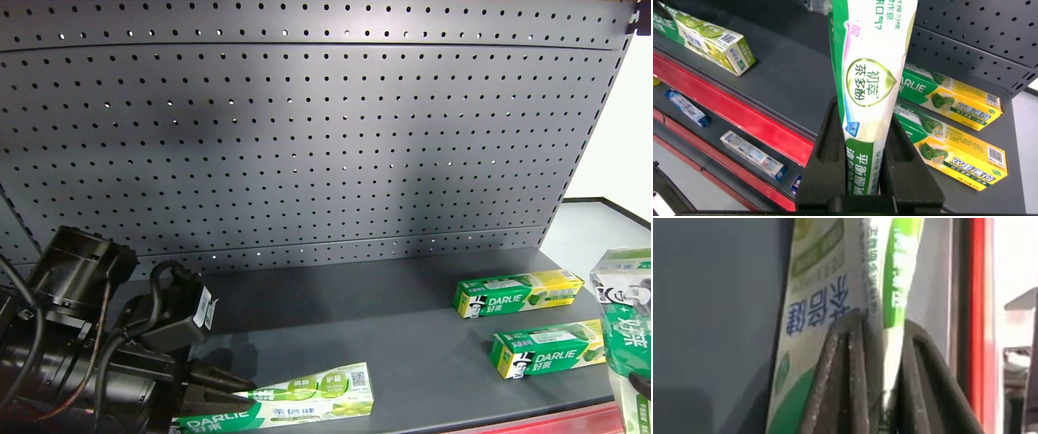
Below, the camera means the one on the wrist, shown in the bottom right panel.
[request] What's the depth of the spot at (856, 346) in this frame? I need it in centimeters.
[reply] 10.4 centimeters
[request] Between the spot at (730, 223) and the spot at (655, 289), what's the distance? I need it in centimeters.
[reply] 3.8 centimeters
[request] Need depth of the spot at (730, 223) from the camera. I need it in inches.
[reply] 7.3 inches
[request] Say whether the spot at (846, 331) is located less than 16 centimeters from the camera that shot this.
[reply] Yep
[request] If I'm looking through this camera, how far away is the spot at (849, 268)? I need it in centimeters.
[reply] 12.1 centimeters
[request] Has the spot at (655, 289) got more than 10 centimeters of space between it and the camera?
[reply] Yep
